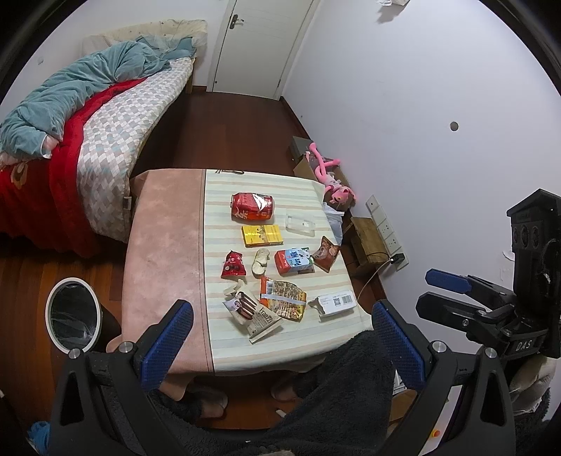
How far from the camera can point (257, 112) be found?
200.7 cm

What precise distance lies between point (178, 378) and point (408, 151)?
1.268 m

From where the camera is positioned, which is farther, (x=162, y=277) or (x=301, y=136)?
(x=301, y=136)

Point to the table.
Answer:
(165, 246)

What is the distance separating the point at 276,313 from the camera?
1.503 feet

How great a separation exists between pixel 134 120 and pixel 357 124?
1280 mm

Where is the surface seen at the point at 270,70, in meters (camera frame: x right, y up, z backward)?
(-0.147, 2.003, -2.007)

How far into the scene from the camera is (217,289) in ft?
1.481

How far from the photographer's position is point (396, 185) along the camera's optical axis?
100.2cm

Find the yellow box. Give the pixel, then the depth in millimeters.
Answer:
[263, 235], 558 millimeters

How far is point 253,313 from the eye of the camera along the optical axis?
1.302ft

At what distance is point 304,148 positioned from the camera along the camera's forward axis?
1.587 m

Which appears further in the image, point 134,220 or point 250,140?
point 250,140

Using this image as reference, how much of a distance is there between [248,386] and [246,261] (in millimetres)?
552

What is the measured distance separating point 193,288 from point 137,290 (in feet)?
0.432

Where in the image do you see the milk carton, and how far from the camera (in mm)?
[293, 261], 518 mm

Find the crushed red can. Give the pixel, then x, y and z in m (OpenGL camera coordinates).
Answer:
(251, 207), at (-0.078, 0.079, -0.547)

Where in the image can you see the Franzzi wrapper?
[256, 312]

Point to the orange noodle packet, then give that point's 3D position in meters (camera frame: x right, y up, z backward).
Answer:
[284,298], at (0.005, -0.135, -0.470)

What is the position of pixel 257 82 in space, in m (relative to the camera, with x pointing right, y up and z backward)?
(-0.300, 1.894, -2.125)

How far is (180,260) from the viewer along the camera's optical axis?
1.497ft

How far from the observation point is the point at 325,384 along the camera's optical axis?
0.375 meters
